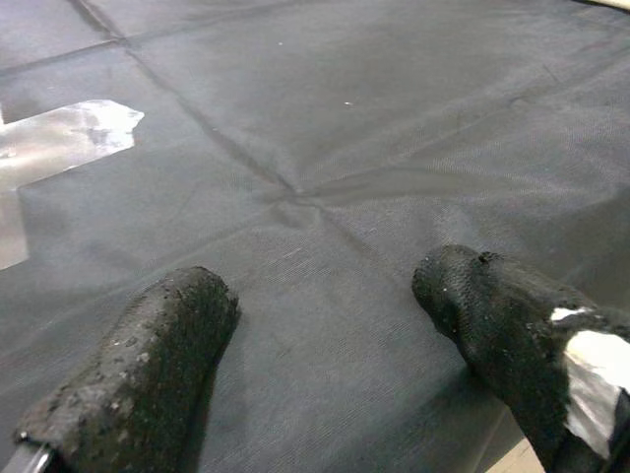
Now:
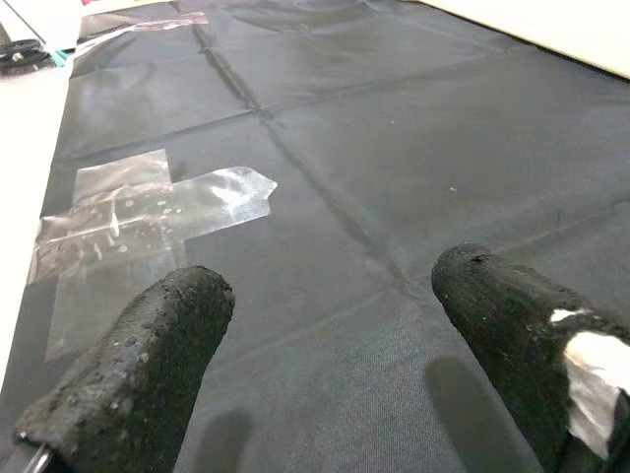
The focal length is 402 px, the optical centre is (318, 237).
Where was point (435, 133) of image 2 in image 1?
[327, 51]
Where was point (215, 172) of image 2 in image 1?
[63, 108]
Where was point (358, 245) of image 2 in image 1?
[242, 168]
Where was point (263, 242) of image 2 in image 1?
[124, 177]
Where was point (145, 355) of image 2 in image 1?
on the gripper
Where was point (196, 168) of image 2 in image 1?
[39, 105]
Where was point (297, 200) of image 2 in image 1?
[168, 128]
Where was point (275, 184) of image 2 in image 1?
[141, 115]
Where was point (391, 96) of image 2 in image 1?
[278, 19]
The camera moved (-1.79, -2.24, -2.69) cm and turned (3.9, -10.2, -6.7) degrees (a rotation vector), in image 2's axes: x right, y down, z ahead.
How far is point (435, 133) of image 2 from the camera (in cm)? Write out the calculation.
Match in image 1: (327, 51)
Lens distortion: small
Without the rotation = (327, 51) rotated by (-3.9, 10.2, 6.7) degrees = (418, 86)
Parallax in y = 86 - 133 = -47 px
Pixels from centre = 86 - 237 = -151 px
Depth = (focal length * move down - pixels from centre * move ahead) / parallax = (402 * (-2.24) - (-151) * (-2.69)) / (-47) = (-900.48 - 406.19) / (-47) = -1306.67 / (-47) = 27.8 cm
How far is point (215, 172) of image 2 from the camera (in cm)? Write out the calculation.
Match in image 1: (63, 108)
Lens distortion: small
Without the rotation = (63, 108) rotated by (-3.9, 10.2, 6.7) degrees = (171, 125)
Parallax in y = 125 - 172 = -47 px
Pixels from centre = 125 - 237 = -112 px
Depth = (focal length * move down - pixels from centre * move ahead) / parallax = (402 * (-2.24) - (-112) * (-2.69)) / (-47) = (-900.48 - 301.28) / (-47) = -1201.76 / (-47) = 25.6 cm
